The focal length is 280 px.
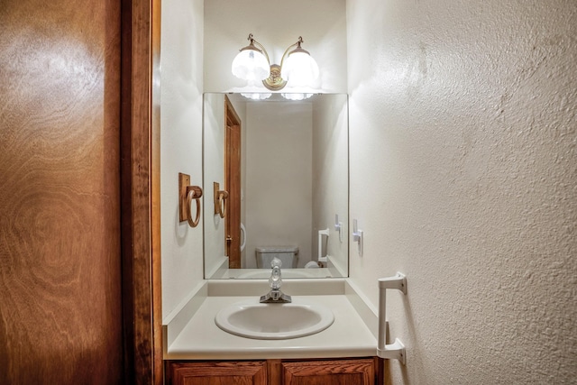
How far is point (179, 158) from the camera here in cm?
119

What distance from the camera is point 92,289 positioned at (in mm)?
769

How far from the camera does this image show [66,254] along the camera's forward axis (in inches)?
27.1

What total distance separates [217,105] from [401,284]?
4.32 ft

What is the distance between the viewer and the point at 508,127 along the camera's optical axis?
46 cm

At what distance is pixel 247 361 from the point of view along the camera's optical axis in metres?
1.02

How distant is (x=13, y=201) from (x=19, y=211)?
0.02 m

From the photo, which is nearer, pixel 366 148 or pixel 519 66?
pixel 519 66

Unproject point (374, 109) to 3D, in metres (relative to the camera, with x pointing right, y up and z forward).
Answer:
(0.34, 0.33, 1.13)

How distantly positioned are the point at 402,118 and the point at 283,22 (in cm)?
115

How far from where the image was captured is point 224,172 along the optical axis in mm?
1633

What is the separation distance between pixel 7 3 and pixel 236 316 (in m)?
1.26

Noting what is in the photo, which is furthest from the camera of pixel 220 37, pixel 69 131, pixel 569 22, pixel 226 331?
pixel 220 37

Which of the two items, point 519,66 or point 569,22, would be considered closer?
point 569,22

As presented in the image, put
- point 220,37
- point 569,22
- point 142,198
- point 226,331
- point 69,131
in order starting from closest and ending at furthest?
point 569,22 < point 69,131 < point 142,198 < point 226,331 < point 220,37

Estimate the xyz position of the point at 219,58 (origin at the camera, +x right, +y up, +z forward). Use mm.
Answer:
(-391, 762, 1605)

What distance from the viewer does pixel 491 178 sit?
49cm

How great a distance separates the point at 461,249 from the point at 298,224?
1130 mm

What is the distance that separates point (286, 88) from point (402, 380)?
1.44 m

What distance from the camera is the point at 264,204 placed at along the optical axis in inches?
65.4

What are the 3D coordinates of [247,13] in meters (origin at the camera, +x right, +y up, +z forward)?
(-0.23, 1.02, 1.61)

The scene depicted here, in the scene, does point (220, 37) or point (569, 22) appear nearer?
point (569, 22)

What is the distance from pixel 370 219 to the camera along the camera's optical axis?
3.86 ft
